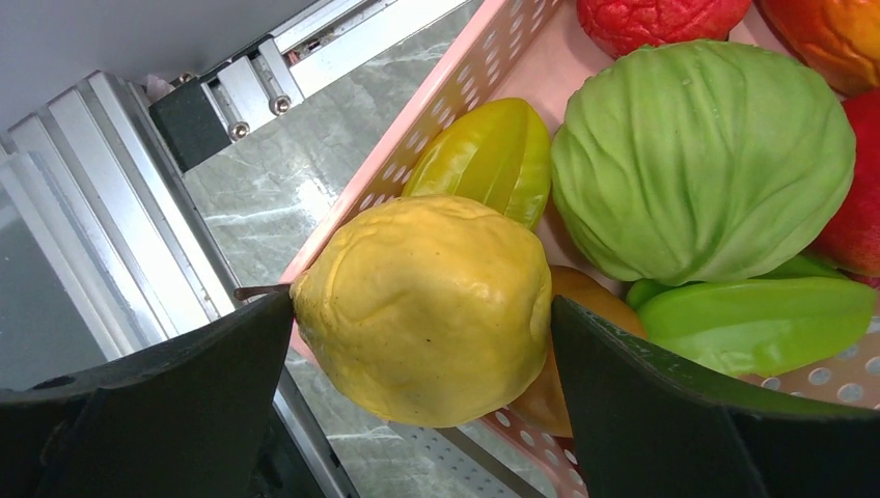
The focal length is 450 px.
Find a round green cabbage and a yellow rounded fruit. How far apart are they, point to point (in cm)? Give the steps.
Round green cabbage: at (706, 156), depth: about 13.3 cm
Yellow rounded fruit: at (425, 305), depth: about 11.7 cm
Gap in the image plane: about 9.4 cm
Depth gap = 13.3 - 11.7 = 1.6 cm
Straight-line distance = sqrt(gap in the image plane^2 + depth gap^2) = sqrt(9.4^2 + 1.6^2) = 9.5 cm
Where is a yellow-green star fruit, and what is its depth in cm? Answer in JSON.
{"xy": [488, 156], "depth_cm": 18.8}
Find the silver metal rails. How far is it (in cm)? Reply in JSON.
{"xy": [105, 229], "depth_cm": 25.7}
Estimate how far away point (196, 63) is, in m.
0.267
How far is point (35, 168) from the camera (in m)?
0.256
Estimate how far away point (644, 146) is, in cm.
13.9
